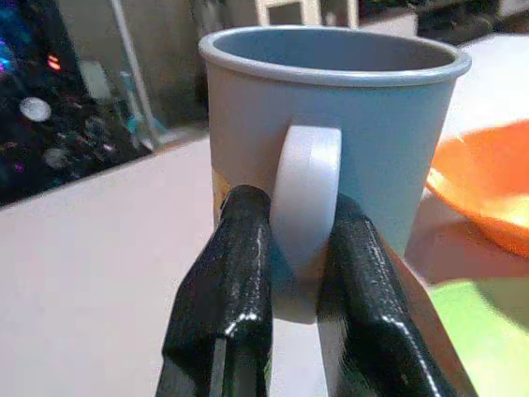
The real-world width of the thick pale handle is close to 1.2 cm.
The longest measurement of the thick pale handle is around 3.4 cm.
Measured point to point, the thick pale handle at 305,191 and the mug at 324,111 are 2.5 cm apart.
